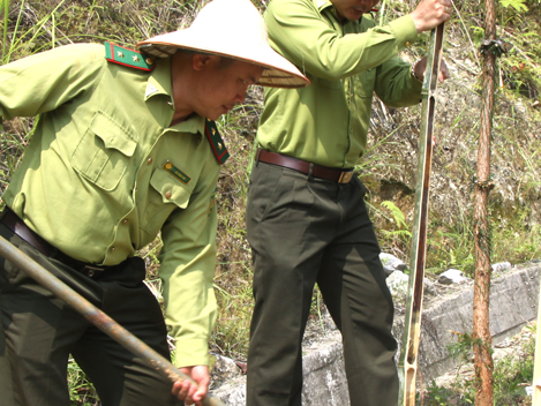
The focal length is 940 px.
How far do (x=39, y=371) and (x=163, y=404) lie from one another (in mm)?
450

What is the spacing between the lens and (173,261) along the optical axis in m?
3.24

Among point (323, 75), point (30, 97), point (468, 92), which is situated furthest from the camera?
point (468, 92)

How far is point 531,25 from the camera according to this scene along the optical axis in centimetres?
919

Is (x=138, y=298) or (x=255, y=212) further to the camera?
(x=255, y=212)

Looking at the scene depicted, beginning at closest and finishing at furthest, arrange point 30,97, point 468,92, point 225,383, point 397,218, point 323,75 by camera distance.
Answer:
point 30,97
point 323,75
point 225,383
point 397,218
point 468,92

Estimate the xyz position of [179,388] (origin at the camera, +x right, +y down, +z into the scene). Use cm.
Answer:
(-30, 60, 303)

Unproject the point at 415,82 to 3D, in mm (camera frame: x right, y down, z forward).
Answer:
(625, -516, 4045)

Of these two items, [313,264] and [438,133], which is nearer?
[313,264]

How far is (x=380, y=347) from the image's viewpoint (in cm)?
395

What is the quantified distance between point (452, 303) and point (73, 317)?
316cm

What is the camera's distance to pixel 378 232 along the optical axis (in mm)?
6327

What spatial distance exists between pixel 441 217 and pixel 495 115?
5.43ft

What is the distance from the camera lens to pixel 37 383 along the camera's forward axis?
2.92m

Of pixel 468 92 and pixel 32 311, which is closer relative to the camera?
pixel 32 311

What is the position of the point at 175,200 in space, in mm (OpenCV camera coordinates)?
(-313, -8, 3112)

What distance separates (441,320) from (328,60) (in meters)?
2.38

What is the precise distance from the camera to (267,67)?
3.07m

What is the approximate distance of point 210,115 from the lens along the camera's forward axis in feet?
10.4

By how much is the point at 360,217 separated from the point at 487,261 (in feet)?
1.96

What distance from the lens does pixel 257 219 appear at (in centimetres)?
386

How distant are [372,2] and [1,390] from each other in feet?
6.85

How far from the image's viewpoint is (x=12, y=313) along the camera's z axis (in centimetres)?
292
